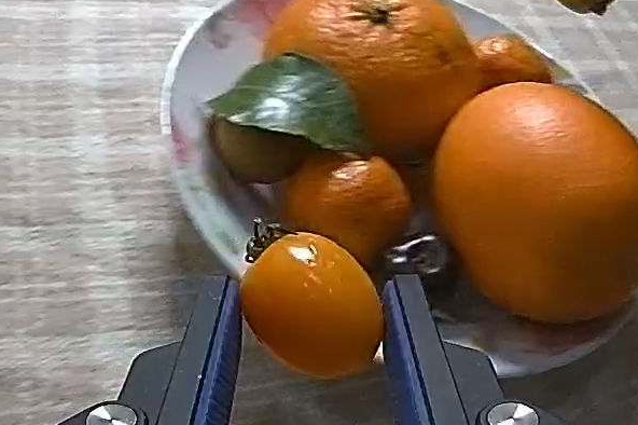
Q: When painting this scene from back to front, would the small orange tomato at pixel column 315, row 310 be painted after the green leaf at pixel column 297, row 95?
A: yes
Q: If an editor dragged the two together until they overlapped, respecting occlusion by depth, which of the green leaf or the small orange tomato at pixel column 315, row 310 would stay fully visible?
A: the small orange tomato
